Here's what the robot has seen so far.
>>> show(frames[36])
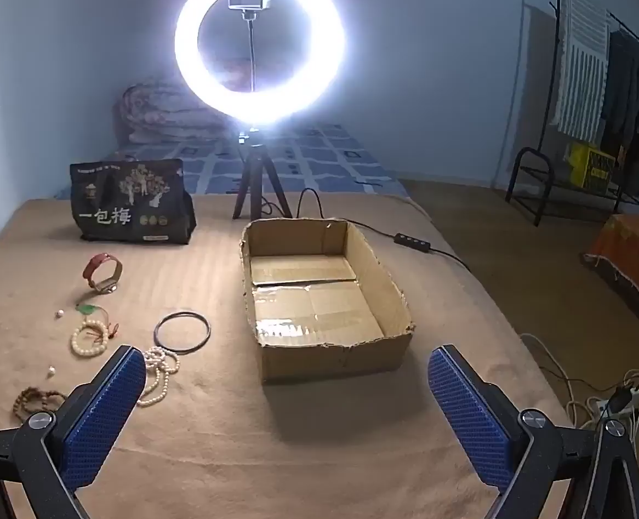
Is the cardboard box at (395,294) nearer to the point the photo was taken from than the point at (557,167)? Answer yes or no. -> Yes.
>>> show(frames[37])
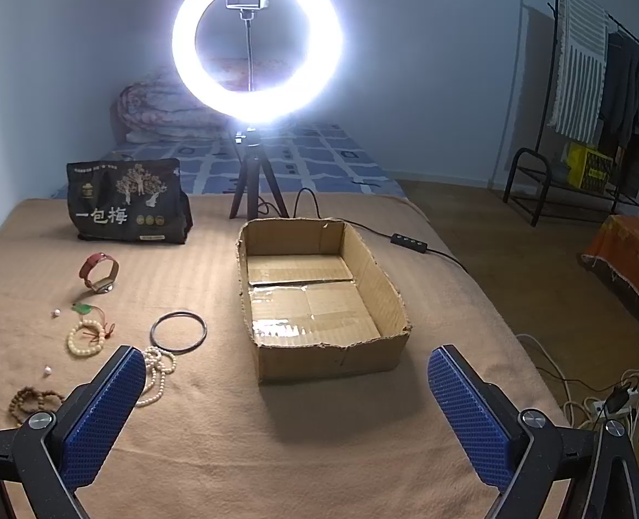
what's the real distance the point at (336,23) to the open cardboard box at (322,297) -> Roughly 15.9 inches.
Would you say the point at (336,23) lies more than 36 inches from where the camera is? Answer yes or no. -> No.
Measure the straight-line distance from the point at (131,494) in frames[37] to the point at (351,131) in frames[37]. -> That's roughly 73.4 inches.
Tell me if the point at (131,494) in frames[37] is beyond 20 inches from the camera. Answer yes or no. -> No.
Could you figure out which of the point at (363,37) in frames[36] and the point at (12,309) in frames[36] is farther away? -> The point at (363,37) in frames[36] is further.
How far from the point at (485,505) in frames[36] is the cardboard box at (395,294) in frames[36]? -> About 10.5 inches, straight-line.
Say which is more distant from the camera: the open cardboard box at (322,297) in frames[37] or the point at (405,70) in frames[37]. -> The point at (405,70) in frames[37] is deeper.
